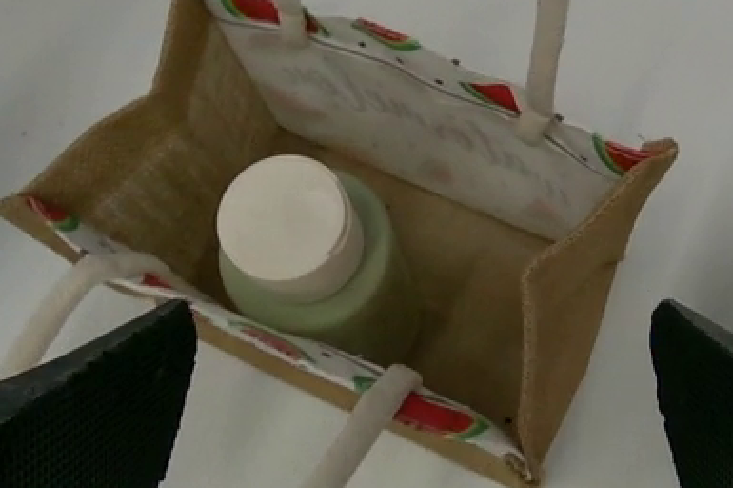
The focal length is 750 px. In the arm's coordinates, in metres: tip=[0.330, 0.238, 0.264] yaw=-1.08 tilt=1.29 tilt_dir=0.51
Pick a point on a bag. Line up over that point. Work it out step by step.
Bag: at (511, 203)
Going straight down, the gripper lands at: (445, 403)
Gap right in the image ≈ 0.028 m
Gap up in the image ≈ 0.116 m
Image right, in the arm's axes = (cos(yaw), sin(yaw)) = (cos(-1.08), sin(-1.08)) = (0.471, -0.882)
Image up, in the arm's axes = (-sin(yaw), cos(yaw)) = (0.882, 0.471)
Move = gap right × image right + gap up × image up = 0.028 × (0.471, -0.882) + 0.116 × (0.882, 0.471) = (0.116, 0.030) m
Target = tip + move = (0.330, 0.238) + (0.116, 0.030) = (0.446, 0.268) m
Distance to move = √(0.116² + 0.030²) = 0.120 m
Lined up before the move (within 0.02 m)? 0.120 ≥ 0.02, so no
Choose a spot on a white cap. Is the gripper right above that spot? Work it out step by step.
White cap: at (288, 222)
Going straight down, the gripper lands at: (445, 403)
Gap right in the image ≈ -0.055 m
Gap up in the image ≈ 0.061 m
Image right, in the arm's axes = (cos(yaw), sin(yaw)) = (cos(-1.08), sin(-1.08)) = (0.471, -0.882)
Image up, in the arm's axes = (-sin(yaw), cos(yaw)) = (0.882, 0.471)
Move = gap right × image right + gap up × image up = -0.055 × (0.471, -0.882) + 0.061 × (0.882, 0.471) = (0.028, 0.077) m
Target = tip + move = (0.330, 0.238) + (0.028, 0.077) = (0.358, 0.315) m
Distance to move = √(0.028² + 0.077²) = 0.082 m
Lined up (within 0.02 m)? 0.082 ≥ 0.02, so no
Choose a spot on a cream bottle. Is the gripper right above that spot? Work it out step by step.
Cream bottle: at (313, 265)
Going straight down, the gripper lands at: (445, 403)
Gap right in the image ≈ -0.045 m
Gap up in the image ≈ 0.045 m
Image right, in the arm's axes = (cos(yaw), sin(yaw)) = (cos(-1.08), sin(-1.08)) = (0.471, -0.882)
Image up, in the arm's axes = (-sin(yaw), cos(yaw)) = (0.882, 0.471)
Move = gap right × image right + gap up × image up = -0.045 × (0.471, -0.882) + 0.045 × (0.882, 0.471) = (0.018, 0.061) m
Target = tip + move = (0.330, 0.238) + (0.018, 0.061) = (0.348, 0.299) m
Distance to move = √(0.018² + 0.061²) = 0.064 m
Lined up (within 0.02 m)? 0.064 ≥ 0.02, so no
